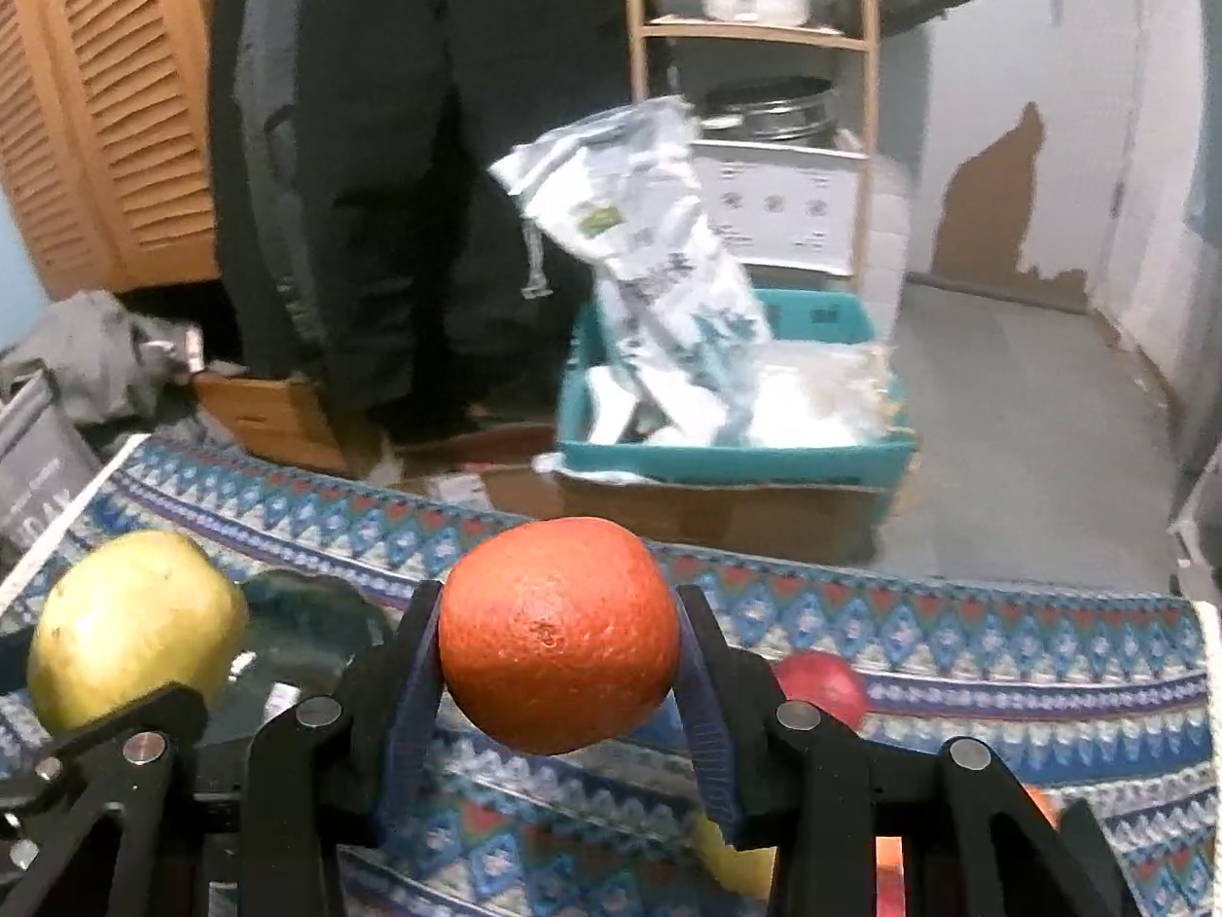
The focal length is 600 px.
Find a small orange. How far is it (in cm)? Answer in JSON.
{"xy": [558, 622], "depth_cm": 9.4}
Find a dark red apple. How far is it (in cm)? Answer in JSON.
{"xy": [823, 679], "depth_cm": 29.1}
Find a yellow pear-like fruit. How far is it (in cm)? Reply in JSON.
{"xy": [142, 613], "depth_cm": 12.2}
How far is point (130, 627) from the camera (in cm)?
11.8
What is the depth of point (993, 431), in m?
0.977
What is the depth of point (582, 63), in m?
0.600
